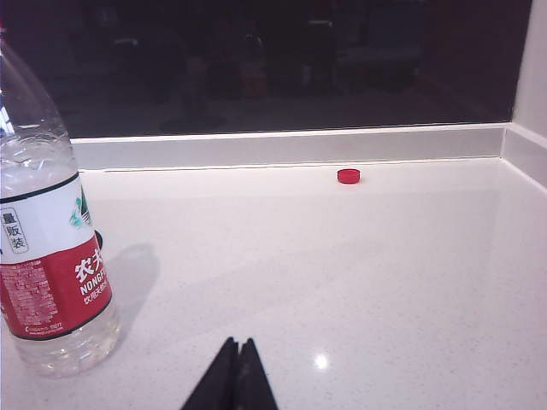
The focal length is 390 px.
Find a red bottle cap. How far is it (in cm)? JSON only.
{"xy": [346, 175], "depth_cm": 57.7}
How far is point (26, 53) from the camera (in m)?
0.630
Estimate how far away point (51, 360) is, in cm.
24.9
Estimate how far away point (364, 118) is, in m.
0.644
